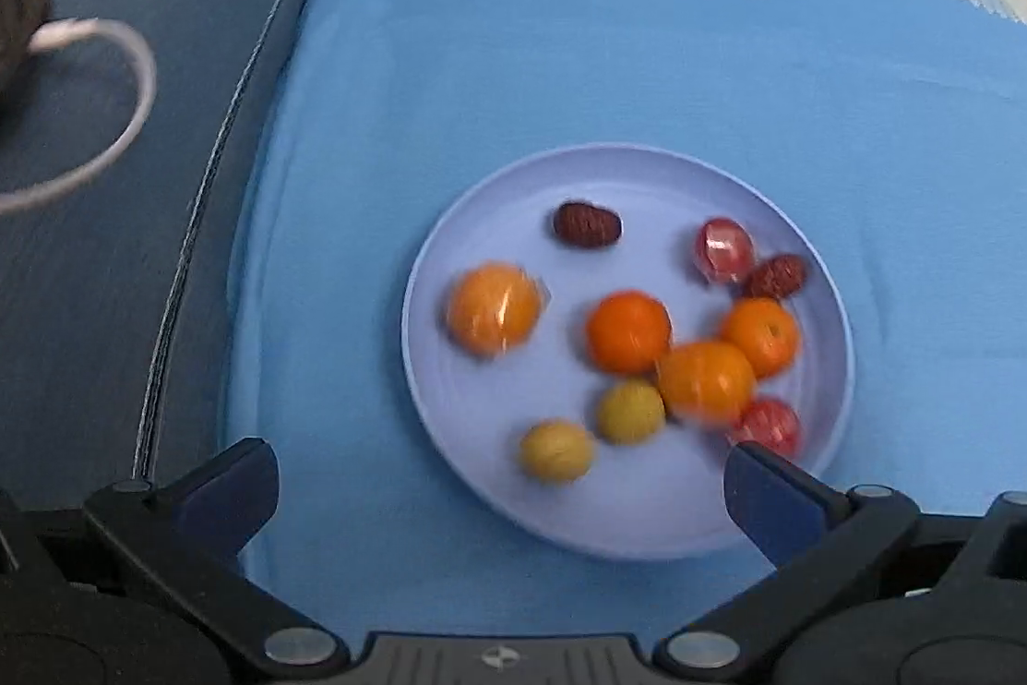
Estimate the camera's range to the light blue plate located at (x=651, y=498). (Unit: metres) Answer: 0.265
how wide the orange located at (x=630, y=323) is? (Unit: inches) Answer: 1.4
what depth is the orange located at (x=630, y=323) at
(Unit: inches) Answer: 11.1
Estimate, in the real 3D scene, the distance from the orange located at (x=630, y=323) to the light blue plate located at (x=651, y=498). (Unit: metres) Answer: 0.073
